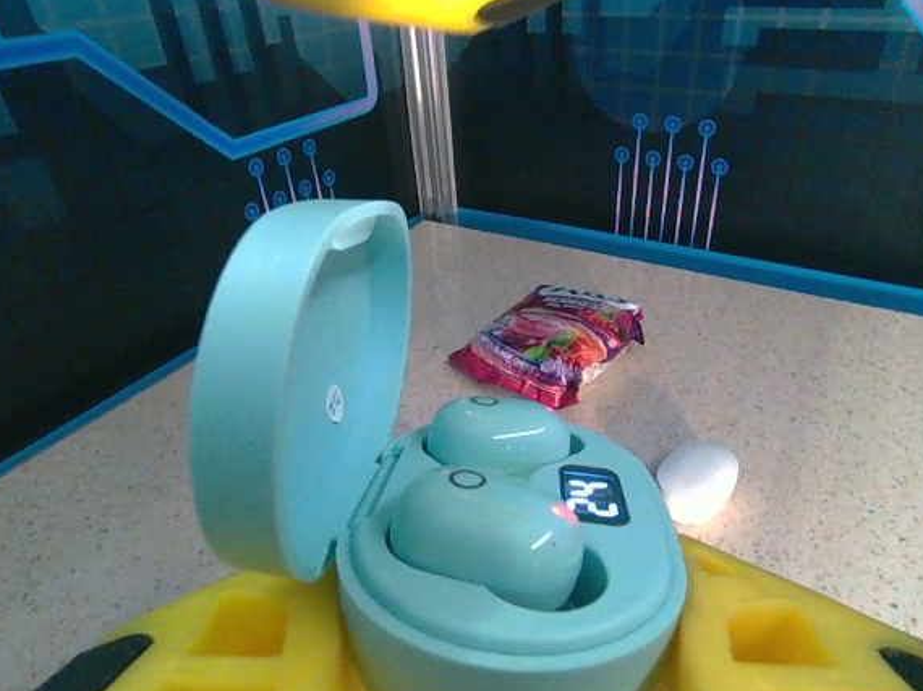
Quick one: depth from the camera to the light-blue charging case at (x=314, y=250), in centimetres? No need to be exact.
6
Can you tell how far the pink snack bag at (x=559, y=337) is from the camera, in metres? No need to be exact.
0.48
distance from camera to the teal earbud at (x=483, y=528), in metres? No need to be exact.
0.06
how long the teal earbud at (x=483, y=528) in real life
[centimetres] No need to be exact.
2
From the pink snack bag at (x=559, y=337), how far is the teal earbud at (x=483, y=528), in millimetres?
422
